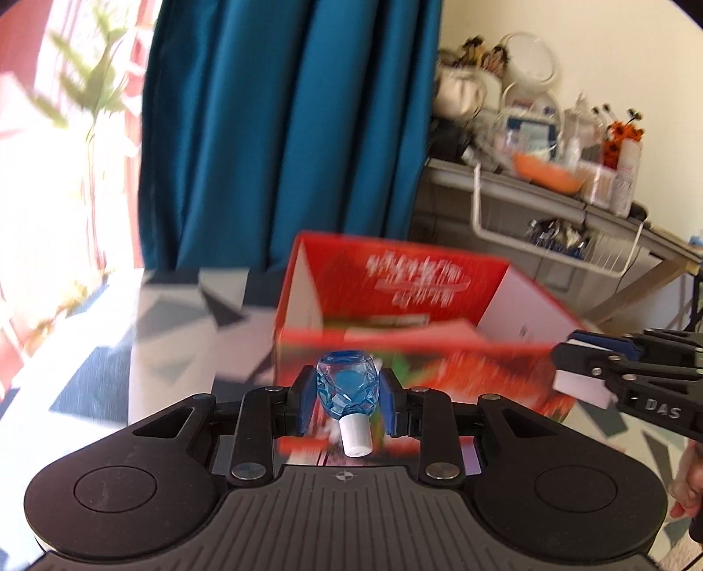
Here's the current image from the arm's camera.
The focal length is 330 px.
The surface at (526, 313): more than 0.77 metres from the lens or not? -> No.
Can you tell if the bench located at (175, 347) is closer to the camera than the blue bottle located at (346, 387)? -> No.
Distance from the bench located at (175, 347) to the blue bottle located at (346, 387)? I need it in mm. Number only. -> 308
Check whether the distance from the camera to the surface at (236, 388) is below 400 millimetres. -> Yes.
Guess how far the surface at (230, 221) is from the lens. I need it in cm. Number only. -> 49.5
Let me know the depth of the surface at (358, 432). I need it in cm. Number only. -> 13.2
